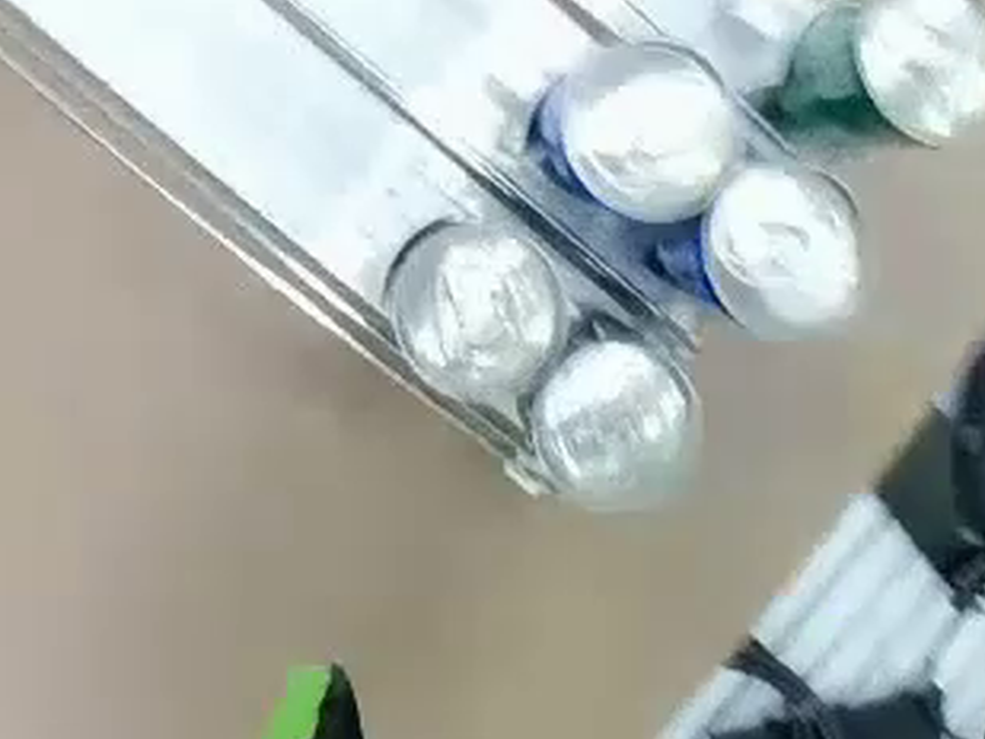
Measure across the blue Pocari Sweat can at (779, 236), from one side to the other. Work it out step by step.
Actual span ≈ 4.9 cm
Edge pixels: (731, 312), (818, 175)
Span in the image = √((818 - 731)² + (312 - 175)²) = 162 px
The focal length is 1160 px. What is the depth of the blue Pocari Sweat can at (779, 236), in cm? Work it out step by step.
Distance from the camera = focal length × actual span / span in the image = 1160 × 4.9 / 162 = 35.1 cm
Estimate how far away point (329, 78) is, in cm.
43.5
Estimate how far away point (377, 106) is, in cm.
44.0
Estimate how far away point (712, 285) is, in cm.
33.6
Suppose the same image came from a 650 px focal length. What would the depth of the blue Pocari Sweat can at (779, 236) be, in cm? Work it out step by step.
Distance from the camera = focal length × actual span / span in the image = 650 × 4.9 / 162 = 19.7 cm
